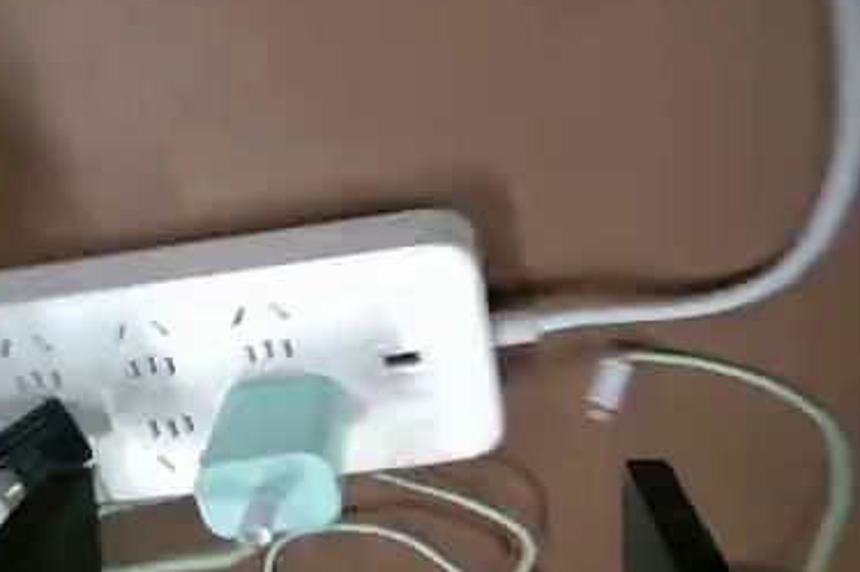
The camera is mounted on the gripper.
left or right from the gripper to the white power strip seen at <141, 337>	Left
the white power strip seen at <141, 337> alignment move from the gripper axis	Left by 84 mm, down by 22 mm
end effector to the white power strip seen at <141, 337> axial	141 mm
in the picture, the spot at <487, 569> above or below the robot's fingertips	Below
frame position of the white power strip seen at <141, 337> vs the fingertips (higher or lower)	Higher
